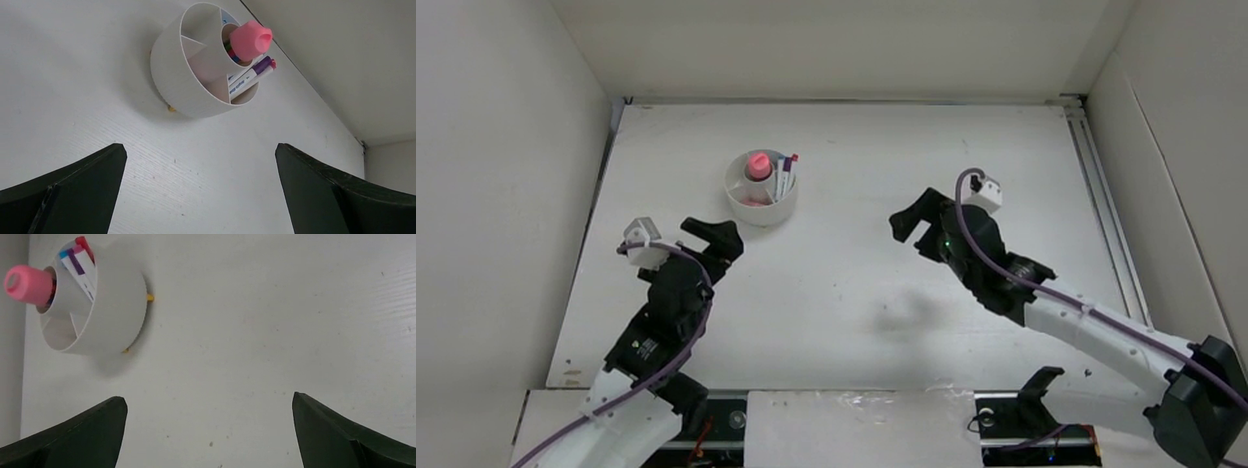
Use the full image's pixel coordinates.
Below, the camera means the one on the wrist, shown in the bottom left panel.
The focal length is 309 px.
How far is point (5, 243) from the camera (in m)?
0.752
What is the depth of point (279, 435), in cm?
30.1
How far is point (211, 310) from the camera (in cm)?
36.9
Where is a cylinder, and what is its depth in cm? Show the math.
Location: (27, 284)
Endpoints: (24, 302), (33, 268)
Size in the image = sqrt((33 - 24)^2 + (302 - 268)^2) = 35 px
Actual size: about 4.1 cm
Distance = focal length * actual size / size in the image = 309 * 4.1 / 35 = 36.2 cm
